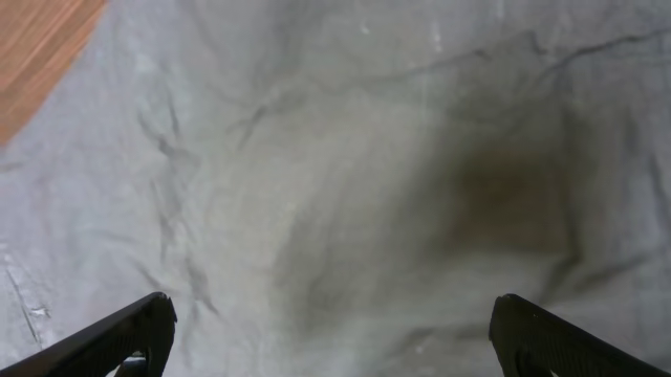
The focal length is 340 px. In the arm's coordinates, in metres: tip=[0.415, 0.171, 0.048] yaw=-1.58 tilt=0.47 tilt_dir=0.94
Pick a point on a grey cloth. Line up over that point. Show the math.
Grey cloth: pixel (339, 167)
Where the gripper would land: (383, 249)
Offset right in the image ≈ -0.021 m
Offset up in the image ≈ 0.034 m
Image right, in the arm's axes = (cos(yaw), sin(yaw)) = (cos(-1.58), sin(-1.58)) = (-0.009, -1.000)
Image up, in the arm's axes = (-sin(yaw), cos(yaw)) = (1.000, -0.009)
Move = offset right · image right + offset up · image up = -0.021 · (-0.009, -1.000) + 0.034 · (1.000, -0.009) = (0.034, 0.021) m
Target = tip + move = (0.415, 0.171) + (0.034, 0.021) = (0.449, 0.192) m
Length of the move = √(0.034² + 0.021²) = 0.040 m
Lined up already (within 0.02 m)? 0.040 ≥ 0.02, so no
